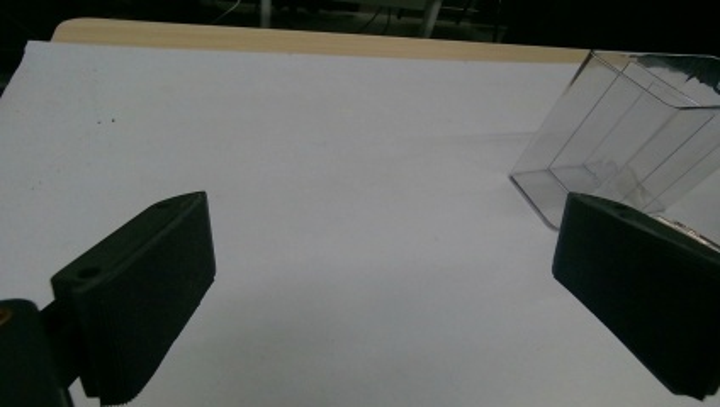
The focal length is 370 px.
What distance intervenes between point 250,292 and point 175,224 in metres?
0.112

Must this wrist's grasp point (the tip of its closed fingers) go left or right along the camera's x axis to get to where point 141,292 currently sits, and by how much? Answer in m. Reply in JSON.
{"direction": "left", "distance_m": 0.050}

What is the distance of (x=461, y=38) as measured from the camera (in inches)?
84.15

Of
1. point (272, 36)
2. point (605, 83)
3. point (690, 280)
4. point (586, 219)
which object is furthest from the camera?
point (272, 36)

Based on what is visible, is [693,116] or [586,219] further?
[693,116]

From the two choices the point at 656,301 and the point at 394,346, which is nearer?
the point at 656,301

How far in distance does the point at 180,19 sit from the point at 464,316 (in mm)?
1760

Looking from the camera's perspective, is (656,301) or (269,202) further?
(269,202)

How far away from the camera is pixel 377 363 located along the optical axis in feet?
0.559

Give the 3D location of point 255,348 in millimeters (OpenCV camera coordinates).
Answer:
(-47, 65, 164)

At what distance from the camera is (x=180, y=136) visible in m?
0.247

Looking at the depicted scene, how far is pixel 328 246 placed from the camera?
0.209 metres

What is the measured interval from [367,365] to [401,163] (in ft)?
0.491

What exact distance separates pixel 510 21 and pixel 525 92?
1.228m

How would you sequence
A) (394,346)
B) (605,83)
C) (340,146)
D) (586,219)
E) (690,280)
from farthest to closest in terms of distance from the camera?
(340,146)
(605,83)
(394,346)
(586,219)
(690,280)

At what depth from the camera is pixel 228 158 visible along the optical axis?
241 millimetres

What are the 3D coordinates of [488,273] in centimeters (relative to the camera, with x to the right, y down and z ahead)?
(7.6, 4.2, 21.9)

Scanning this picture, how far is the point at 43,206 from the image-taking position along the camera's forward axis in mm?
191

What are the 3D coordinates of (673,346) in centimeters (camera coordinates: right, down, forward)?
(5.8, 2.7, 6.8)

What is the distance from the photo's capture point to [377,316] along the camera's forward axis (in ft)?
0.612

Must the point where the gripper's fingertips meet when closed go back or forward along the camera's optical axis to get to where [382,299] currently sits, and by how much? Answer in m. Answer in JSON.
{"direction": "forward", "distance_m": 0.082}

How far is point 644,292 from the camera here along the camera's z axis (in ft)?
0.240

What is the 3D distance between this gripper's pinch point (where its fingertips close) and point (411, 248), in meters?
0.114

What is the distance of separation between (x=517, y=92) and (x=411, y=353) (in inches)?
12.56

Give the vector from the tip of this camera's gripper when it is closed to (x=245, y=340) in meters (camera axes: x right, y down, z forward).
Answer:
(-0.062, 0.060, 0.054)

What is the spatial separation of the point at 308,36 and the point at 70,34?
0.755 feet

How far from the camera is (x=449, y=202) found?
0.833 ft
